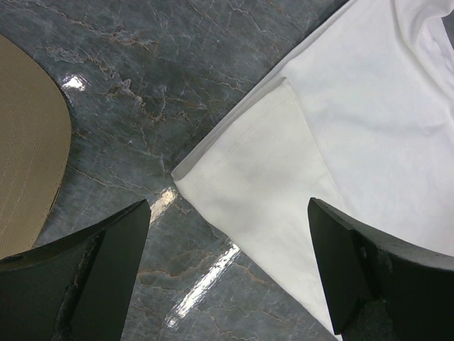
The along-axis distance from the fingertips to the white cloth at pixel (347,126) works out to 0.14 m.
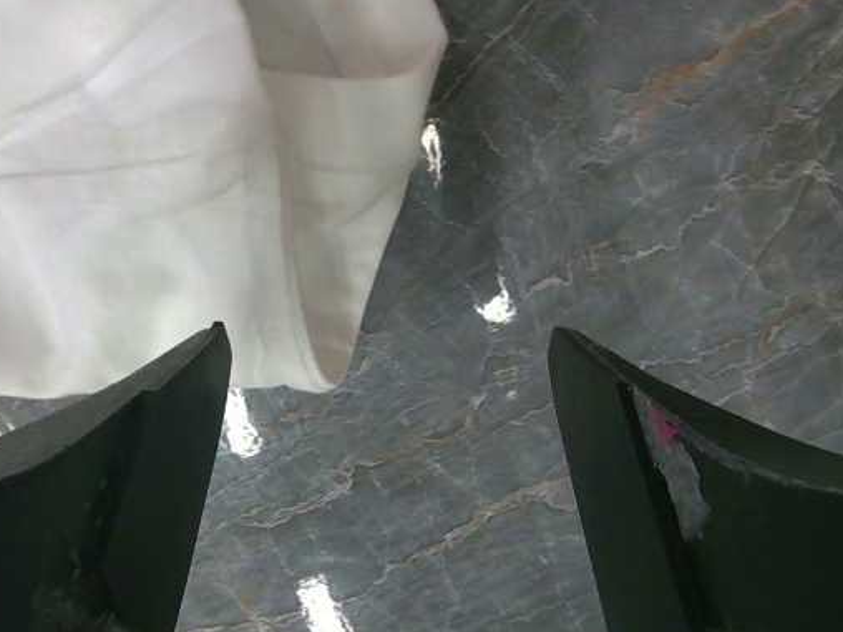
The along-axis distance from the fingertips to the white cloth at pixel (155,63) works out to 0.06 m.
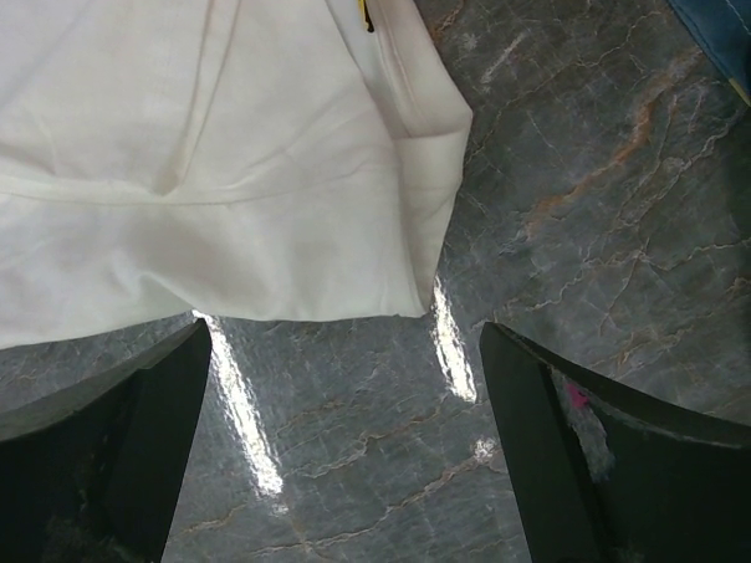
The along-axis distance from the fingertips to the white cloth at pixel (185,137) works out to 0.12 m.
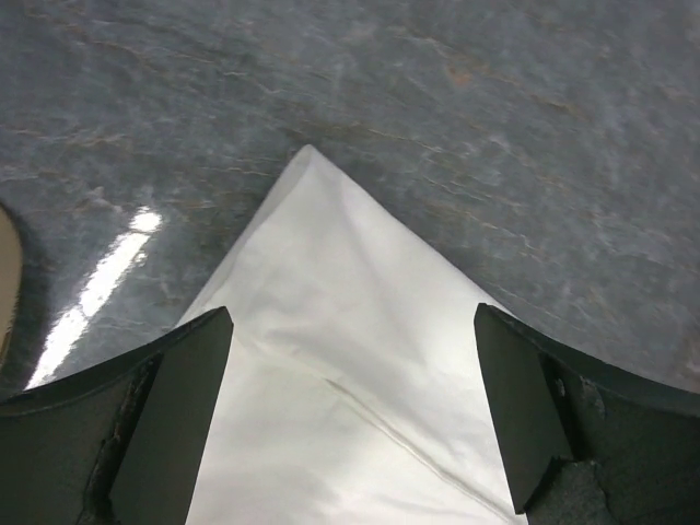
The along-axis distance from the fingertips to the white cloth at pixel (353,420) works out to 0.02 m.
